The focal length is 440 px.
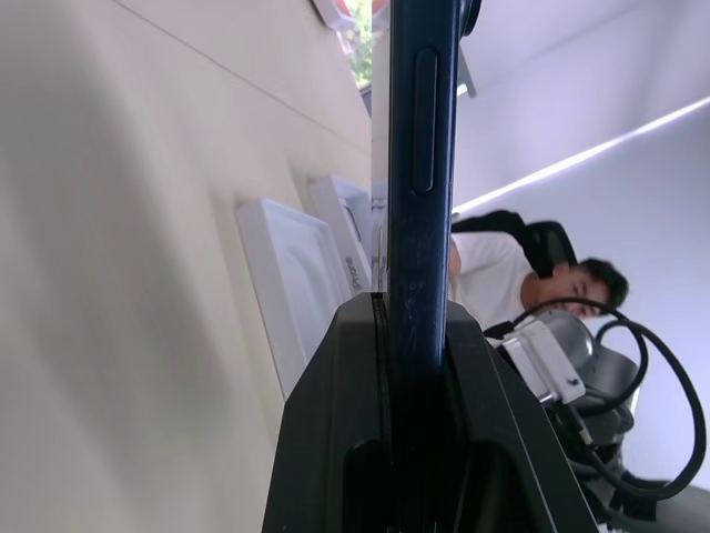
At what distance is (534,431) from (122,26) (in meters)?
0.274

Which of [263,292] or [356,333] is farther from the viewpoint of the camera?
[263,292]

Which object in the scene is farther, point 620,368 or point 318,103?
point 318,103

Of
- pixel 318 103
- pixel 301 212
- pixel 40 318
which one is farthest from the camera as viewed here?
pixel 318 103

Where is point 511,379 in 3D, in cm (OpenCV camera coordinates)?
(2.5, 1.8, 7.1)

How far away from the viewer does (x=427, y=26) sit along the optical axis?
0.064 metres

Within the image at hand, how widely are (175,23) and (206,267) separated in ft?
0.559

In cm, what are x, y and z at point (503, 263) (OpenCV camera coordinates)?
(42.6, -1.7, 126.1)

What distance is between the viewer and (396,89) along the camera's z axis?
0.065m

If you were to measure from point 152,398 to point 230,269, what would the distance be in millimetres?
89

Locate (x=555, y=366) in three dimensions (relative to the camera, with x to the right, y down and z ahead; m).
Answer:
(0.129, 0.063, 0.280)

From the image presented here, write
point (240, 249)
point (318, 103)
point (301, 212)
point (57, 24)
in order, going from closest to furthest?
point (57, 24)
point (240, 249)
point (301, 212)
point (318, 103)

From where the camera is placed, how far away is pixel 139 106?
221 millimetres

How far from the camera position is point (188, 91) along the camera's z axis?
0.868 feet

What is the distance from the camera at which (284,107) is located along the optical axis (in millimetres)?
395

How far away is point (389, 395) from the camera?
0.220ft

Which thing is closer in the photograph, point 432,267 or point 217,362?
point 432,267

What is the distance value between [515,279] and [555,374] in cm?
102.4

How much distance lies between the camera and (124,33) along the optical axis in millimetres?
230

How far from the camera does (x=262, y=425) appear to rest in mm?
221

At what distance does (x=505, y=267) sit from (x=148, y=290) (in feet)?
3.905

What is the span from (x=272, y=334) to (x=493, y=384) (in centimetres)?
20.0

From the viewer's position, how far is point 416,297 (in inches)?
2.59
